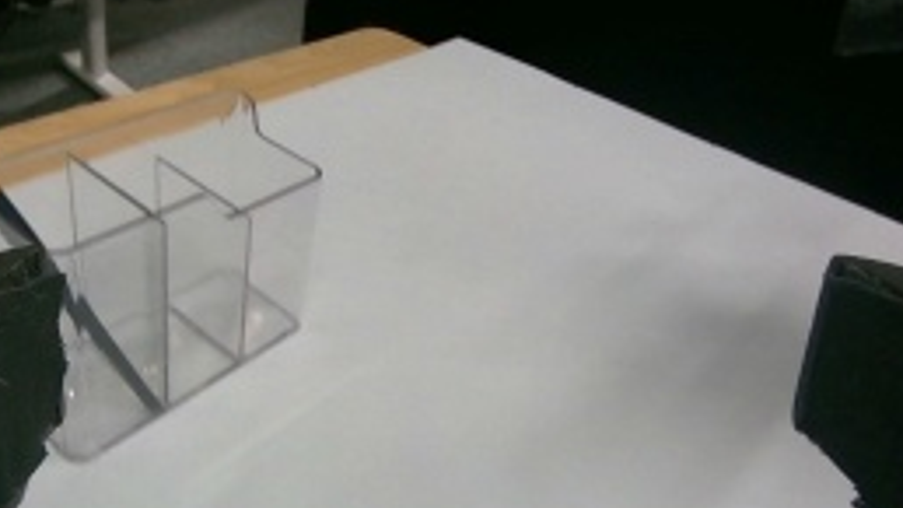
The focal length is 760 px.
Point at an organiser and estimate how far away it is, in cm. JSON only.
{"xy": [173, 218], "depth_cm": 26.4}
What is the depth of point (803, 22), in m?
1.03
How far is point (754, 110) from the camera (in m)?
1.12
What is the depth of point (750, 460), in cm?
34.1
